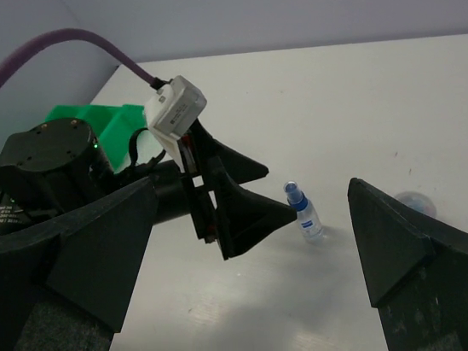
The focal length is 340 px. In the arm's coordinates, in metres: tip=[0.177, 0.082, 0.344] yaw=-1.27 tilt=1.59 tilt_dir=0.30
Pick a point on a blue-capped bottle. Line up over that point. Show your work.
Blue-capped bottle: at (309, 222)
Going straight down, the gripper lands at: (355, 338)
Offset right in the image ≈ -0.030 m
Offset up in the image ≈ 0.121 m
Image right, in the arm's axes = (cos(yaw), sin(yaw)) = (cos(-1.27), sin(-1.27)) = (0.296, -0.955)
Image up, in the arm's axes = (-sin(yaw), cos(yaw)) = (0.955, 0.296)
Move = offset right × image right + offset up × image up = -0.030 × (0.296, -0.955) + 0.121 × (0.955, 0.296) = (0.107, 0.064) m
Target = tip + move = (0.177, 0.082) + (0.107, 0.064) = (0.284, 0.146) m
Length of the move = √(0.107² + 0.064²) = 0.125 m
Already lined up (within 0.02 m)? 0.125 ≥ 0.02, so no
